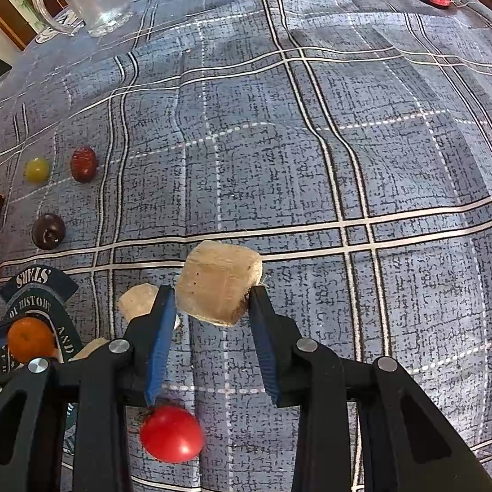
- As the camera sees it, how much left or right, up or down, and forward or back does the tan cut chunk near (216, 279) need to travel to get to the tomato near (171, 433)?
- left: 2.1 cm / down: 7.8 cm / back: 0.3 cm
- If the green grape stays put, does the tan cut chunk need a nudge closer to the camera or farther from the camera to meet it?
- farther
- Measured against the tan cut chunk, does the green grape sit left or right in the frame?
- left
- Is the width of the tan cut chunk smaller than 4 cm?
- yes
- I need the image direction: is the tan cut chunk up or down from the green grape in this shot?
- down
